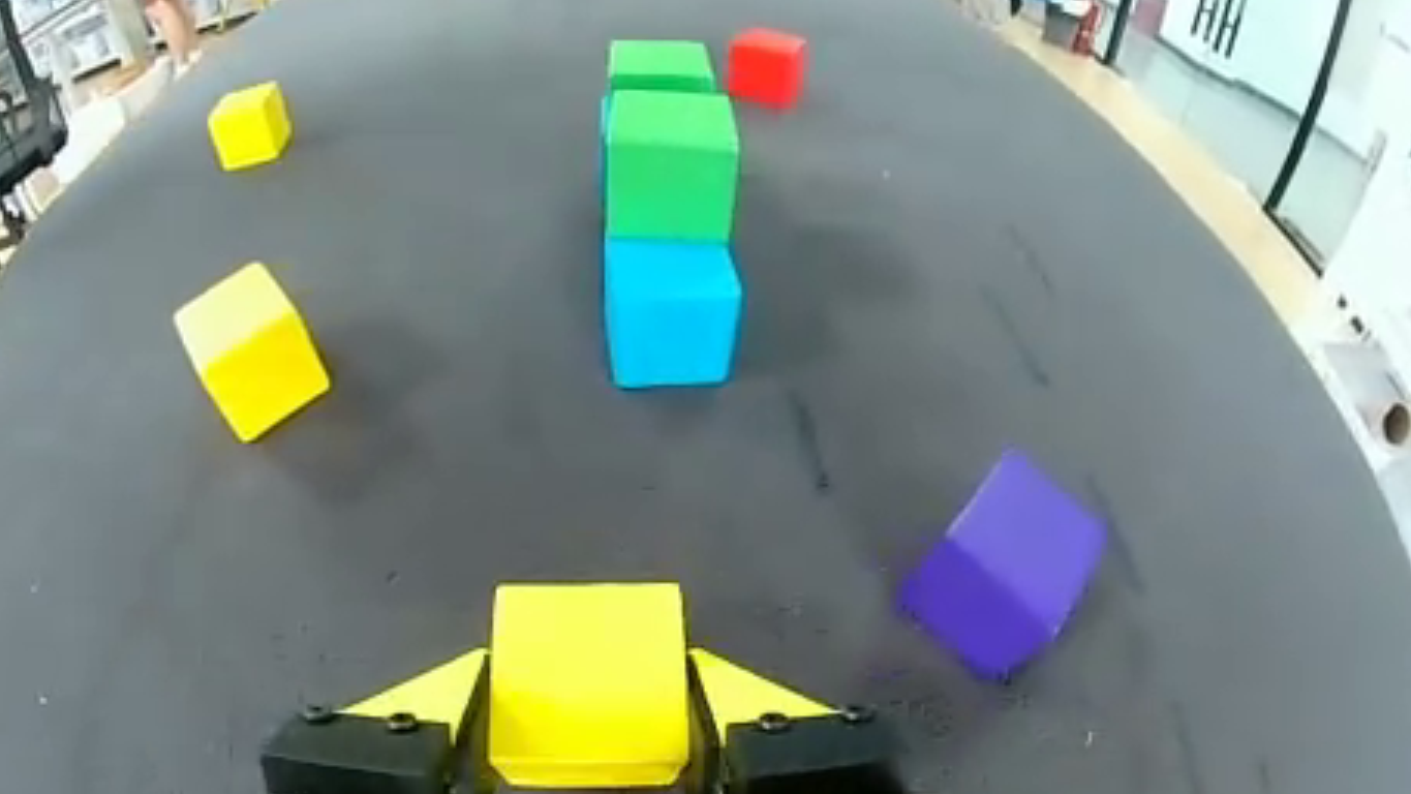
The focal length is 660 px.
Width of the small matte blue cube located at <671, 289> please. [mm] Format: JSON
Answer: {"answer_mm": 32}
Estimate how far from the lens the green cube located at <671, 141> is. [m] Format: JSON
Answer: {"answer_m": 0.137}
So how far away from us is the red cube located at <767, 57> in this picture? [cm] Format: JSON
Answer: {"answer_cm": 26.3}
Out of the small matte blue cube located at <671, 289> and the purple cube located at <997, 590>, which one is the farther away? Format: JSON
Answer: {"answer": "small matte blue cube"}
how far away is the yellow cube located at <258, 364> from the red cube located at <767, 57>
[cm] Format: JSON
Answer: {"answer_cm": 25.0}
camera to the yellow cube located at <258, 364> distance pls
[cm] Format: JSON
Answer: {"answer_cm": 14.9}
